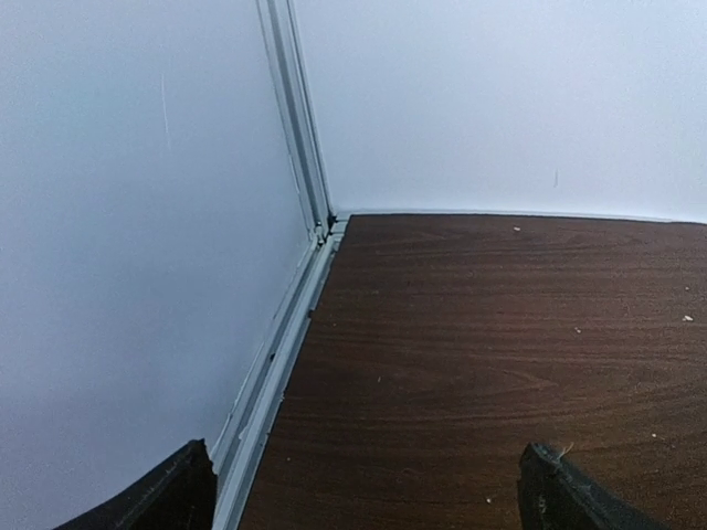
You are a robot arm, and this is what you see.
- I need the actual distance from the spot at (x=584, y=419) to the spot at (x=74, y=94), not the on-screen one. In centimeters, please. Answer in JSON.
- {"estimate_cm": 37.2}
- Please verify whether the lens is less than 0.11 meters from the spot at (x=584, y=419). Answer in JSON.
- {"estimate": false}
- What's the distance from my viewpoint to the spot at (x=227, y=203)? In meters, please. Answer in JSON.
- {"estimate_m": 0.303}
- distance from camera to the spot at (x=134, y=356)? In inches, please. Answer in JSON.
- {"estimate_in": 7.7}
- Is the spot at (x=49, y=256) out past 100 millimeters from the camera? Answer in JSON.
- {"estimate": true}
